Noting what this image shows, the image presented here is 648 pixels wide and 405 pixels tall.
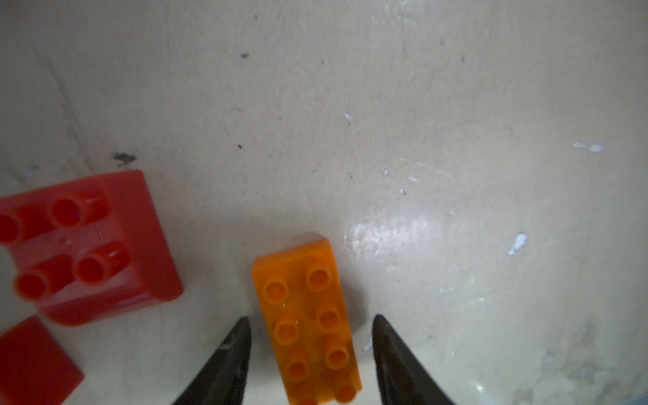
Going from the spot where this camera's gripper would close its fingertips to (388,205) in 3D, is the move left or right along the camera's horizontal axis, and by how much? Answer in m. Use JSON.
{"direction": "right", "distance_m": 0.033}

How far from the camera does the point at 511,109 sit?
94mm

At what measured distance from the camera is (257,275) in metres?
0.084

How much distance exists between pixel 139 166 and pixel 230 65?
0.154 ft

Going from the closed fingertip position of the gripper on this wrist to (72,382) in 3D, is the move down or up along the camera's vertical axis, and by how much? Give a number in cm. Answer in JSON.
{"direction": "down", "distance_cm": 1.8}

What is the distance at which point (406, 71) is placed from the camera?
0.087 metres

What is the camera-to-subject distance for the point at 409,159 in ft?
0.304

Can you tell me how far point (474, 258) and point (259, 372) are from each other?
0.109 meters

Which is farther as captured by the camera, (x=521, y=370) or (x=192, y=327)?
(x=521, y=370)

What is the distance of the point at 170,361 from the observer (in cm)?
9.6

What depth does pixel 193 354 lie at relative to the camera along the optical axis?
9.7 centimetres

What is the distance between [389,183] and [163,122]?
88 millimetres

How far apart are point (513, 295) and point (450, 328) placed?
0.035 m

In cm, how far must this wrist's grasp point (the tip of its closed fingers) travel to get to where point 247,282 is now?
3.1

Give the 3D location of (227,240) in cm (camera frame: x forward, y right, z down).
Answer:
(9.0, -3.3, 1.7)

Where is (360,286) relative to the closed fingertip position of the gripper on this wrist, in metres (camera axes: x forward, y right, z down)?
(0.006, 0.022, -0.013)

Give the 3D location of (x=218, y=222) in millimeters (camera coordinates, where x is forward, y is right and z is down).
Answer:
(89, -36, 10)

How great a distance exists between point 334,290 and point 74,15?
12.4 centimetres

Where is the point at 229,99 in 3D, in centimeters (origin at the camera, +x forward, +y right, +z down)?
(8.2, -3.0, -3.2)

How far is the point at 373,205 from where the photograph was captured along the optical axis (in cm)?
9.4

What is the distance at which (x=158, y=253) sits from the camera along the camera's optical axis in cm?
8.1

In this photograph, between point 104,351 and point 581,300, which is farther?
point 581,300

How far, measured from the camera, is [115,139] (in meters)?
0.080

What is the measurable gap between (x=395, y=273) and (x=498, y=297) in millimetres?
55

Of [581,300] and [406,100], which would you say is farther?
[581,300]
